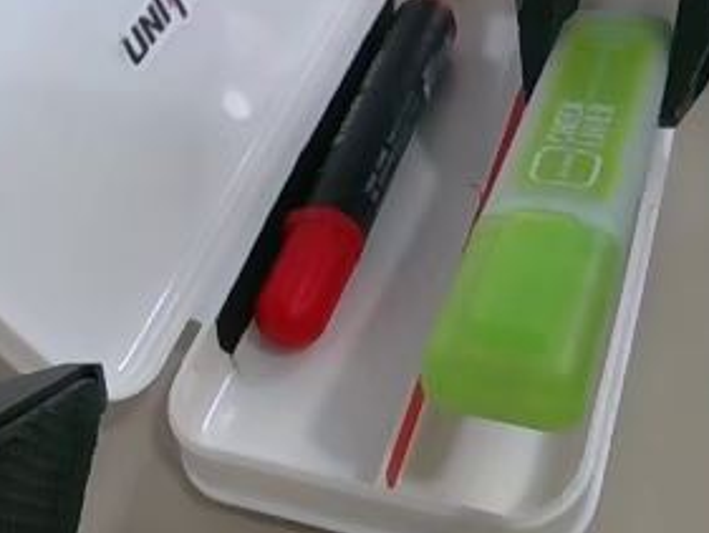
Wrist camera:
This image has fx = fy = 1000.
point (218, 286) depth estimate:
9 inches
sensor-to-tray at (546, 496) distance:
8 inches
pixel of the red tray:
no red tray visible
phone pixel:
can't see any phone
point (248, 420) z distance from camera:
9 inches
